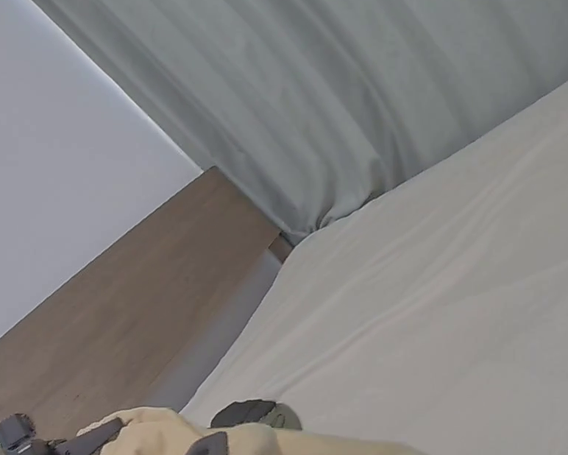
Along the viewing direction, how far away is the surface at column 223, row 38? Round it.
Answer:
1.2 m
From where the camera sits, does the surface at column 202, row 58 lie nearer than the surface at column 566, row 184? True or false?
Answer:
False
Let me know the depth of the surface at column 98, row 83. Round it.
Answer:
1.5 m
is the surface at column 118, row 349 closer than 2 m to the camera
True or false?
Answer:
True
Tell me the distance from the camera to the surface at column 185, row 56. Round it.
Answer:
1.3 m
